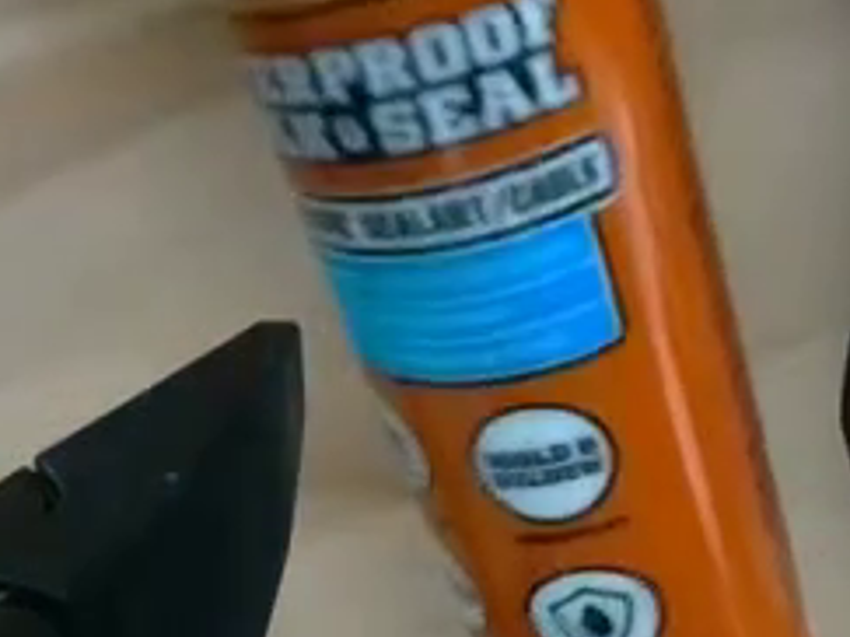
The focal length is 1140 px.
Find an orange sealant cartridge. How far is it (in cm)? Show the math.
Pixel: (484, 250)
Opposite edges: (304, 217), (684, 121)
Apparent span = √((684 - 304)² + (217 - 121)²) = 392 px
Real span ≈ 4.6 cm
Depth = focal length × real span / apparent span = 1140 × 4.6 / 392 = 13.4 cm
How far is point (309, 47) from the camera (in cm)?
11.9
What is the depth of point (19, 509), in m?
0.07
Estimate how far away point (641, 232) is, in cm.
13.1
